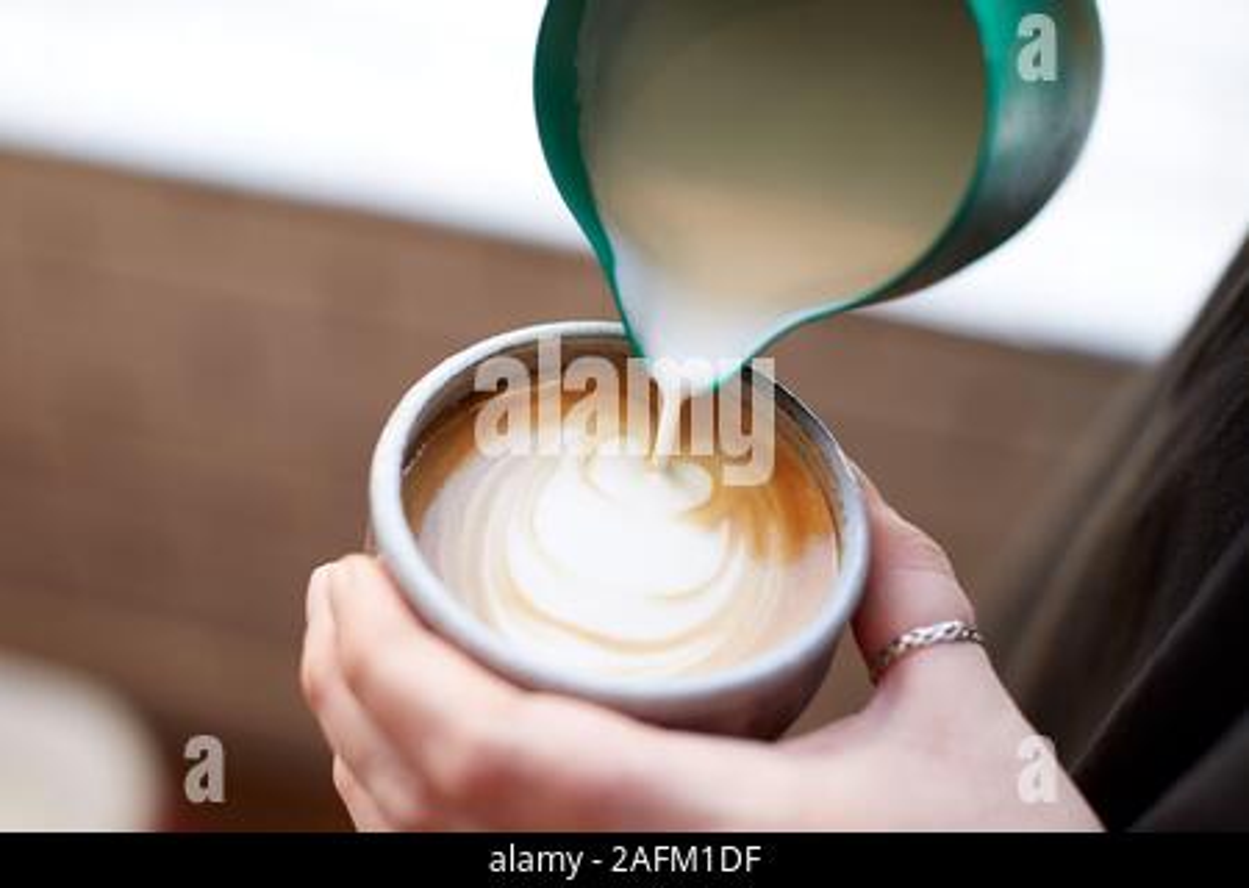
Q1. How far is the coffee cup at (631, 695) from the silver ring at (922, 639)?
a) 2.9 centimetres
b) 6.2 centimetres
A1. b

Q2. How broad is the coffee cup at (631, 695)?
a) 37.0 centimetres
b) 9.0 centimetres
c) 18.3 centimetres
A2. b

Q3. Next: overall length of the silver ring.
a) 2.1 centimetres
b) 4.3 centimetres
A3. a

